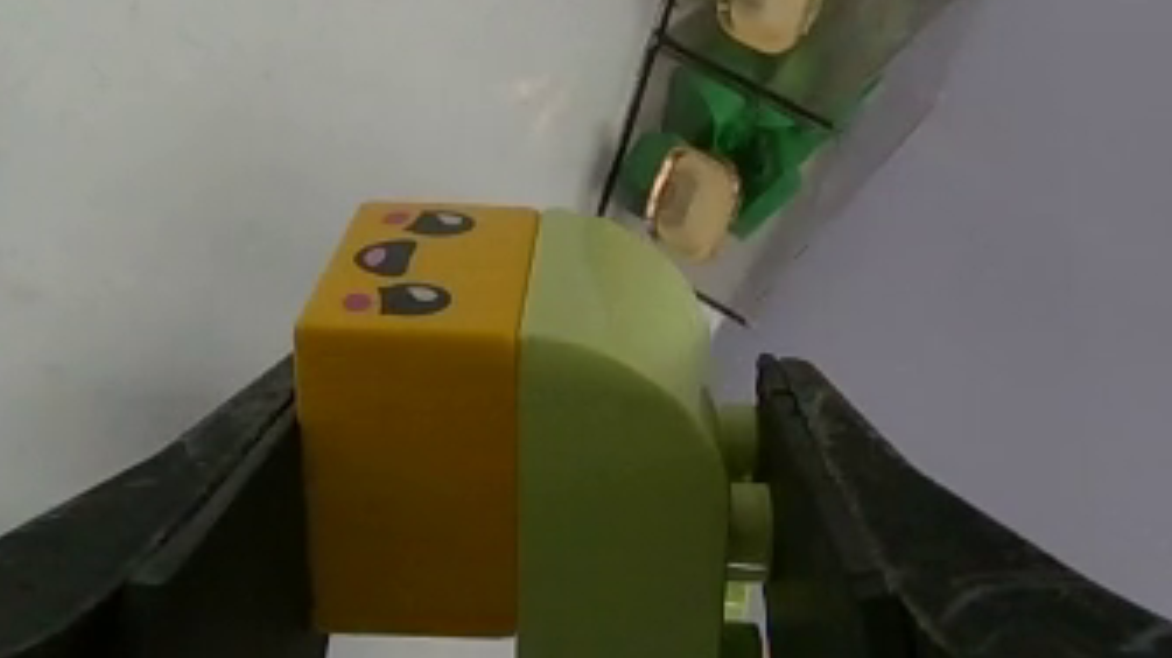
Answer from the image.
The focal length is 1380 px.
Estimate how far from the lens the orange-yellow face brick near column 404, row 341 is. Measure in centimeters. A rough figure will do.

about 12 centimeters

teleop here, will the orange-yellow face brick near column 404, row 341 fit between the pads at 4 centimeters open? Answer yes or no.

yes

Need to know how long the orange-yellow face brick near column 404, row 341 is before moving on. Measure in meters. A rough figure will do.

about 0.04 meters

